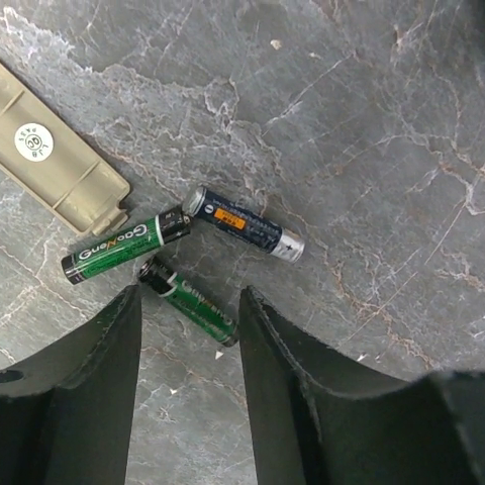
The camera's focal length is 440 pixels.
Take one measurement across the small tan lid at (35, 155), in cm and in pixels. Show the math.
Real size: about 2.4 cm
Edges: (14, 179), (65, 124)
Apparent size = sqrt((65 - 14)^2 + (179 - 124)^2) = 75 px
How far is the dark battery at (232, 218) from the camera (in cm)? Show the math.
Real size: about 4.2 cm
Edges: (187, 196), (301, 253)
Apparent size = sqrt((301 - 187)^2 + (253 - 196)^2) = 127 px
Distance = focal length * real size / apparent size = 440 * 4.2 / 127 = 14.6 cm
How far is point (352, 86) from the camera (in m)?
0.14
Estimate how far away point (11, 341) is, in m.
0.16
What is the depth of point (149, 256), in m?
0.15
